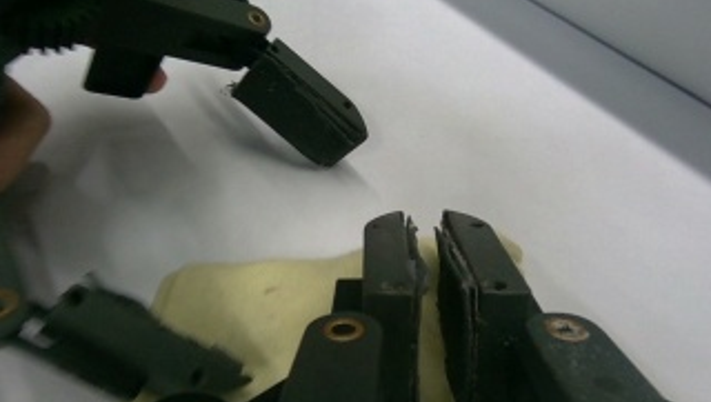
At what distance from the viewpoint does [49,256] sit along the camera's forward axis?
0.162 metres

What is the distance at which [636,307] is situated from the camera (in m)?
0.129

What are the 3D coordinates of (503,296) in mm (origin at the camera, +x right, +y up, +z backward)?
(23, -15, -73)

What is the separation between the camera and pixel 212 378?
0.265ft

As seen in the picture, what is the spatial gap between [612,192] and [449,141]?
2.21 inches

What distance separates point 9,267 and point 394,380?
6.9cm

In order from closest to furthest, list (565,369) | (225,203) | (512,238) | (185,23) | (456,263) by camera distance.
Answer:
(565,369)
(456,263)
(185,23)
(512,238)
(225,203)

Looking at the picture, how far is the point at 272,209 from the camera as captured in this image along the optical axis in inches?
6.45

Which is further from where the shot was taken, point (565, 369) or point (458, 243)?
point (458, 243)

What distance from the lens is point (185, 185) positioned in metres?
0.174

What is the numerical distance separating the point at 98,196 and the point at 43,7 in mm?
79

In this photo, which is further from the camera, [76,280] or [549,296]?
[76,280]

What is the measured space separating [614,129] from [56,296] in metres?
0.192

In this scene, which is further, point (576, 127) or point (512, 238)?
point (576, 127)

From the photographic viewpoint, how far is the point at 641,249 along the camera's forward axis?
13.8cm

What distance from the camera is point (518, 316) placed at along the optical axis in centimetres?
7.3

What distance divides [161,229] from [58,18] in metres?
0.072

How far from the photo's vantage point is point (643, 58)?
0.176m

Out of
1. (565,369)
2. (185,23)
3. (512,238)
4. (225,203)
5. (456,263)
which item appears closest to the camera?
(565,369)

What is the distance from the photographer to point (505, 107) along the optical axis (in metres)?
0.178

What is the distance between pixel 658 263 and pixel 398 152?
89 millimetres

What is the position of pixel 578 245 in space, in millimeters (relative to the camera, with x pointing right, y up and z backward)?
(68, -13, -142)

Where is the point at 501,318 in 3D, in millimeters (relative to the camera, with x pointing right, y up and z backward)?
(23, -18, -73)
